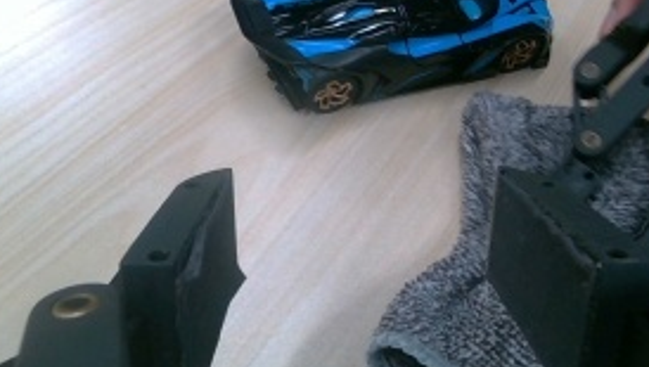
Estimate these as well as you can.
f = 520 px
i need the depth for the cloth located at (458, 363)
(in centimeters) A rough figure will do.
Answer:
13 centimeters.
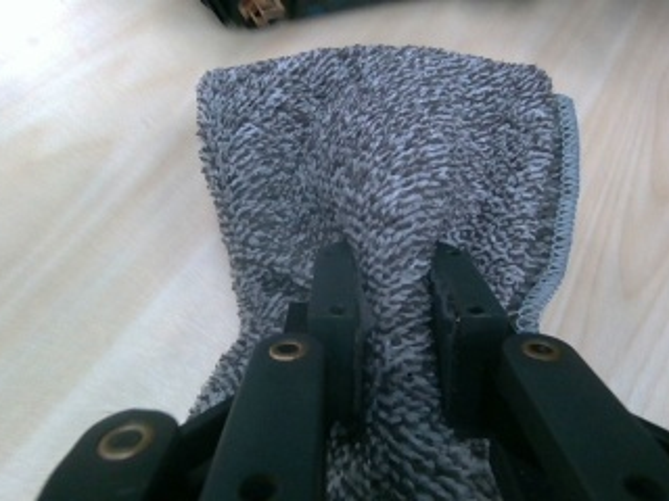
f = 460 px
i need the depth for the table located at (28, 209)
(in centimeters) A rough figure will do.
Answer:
14 centimeters.
